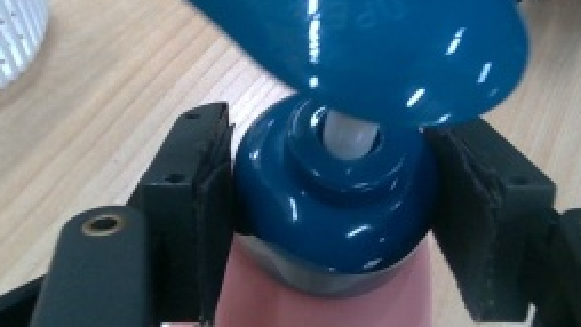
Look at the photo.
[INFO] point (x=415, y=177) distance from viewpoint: 9.2 centimetres
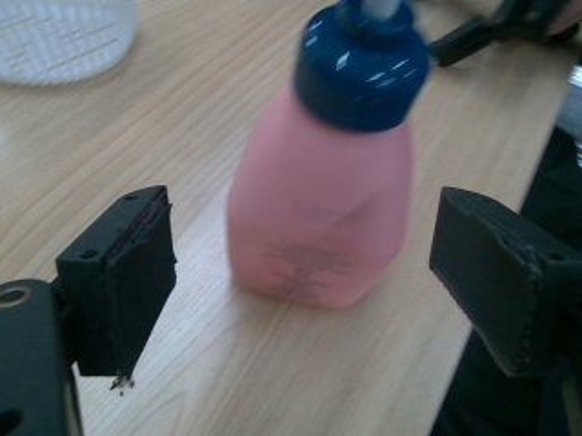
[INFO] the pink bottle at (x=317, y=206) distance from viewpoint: 13.1 centimetres
